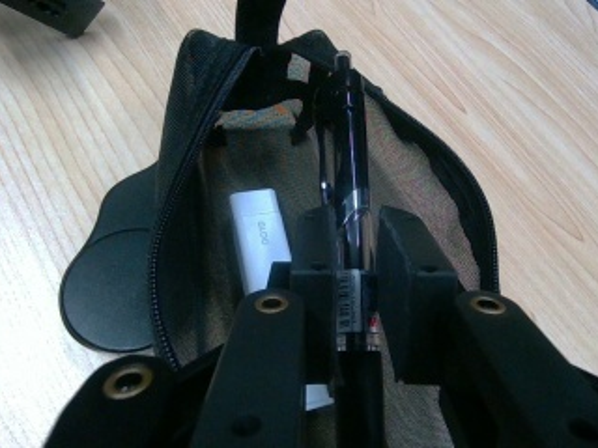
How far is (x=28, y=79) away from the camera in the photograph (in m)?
0.20

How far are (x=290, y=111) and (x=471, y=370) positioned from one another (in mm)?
171

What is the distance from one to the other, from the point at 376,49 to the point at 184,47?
148mm

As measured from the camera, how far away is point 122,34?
226mm

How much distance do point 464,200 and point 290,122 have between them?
11.8 centimetres

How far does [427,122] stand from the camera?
0.770 feet

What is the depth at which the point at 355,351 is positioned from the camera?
0.10 m

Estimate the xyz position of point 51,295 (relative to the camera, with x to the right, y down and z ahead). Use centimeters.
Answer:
(-9.7, 2.8, 16.2)

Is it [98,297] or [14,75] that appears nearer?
[98,297]

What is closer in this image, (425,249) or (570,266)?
(425,249)

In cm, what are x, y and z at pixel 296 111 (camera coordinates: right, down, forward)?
(-0.1, -5.8, 20.7)

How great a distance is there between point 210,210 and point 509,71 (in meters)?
0.22

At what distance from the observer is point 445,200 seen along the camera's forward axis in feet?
0.41

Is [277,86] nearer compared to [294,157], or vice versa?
[277,86]

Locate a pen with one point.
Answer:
(350,159)

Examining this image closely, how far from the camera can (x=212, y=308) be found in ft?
0.54

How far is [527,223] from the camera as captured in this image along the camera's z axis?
21.5 cm

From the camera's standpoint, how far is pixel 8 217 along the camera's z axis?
0.17m
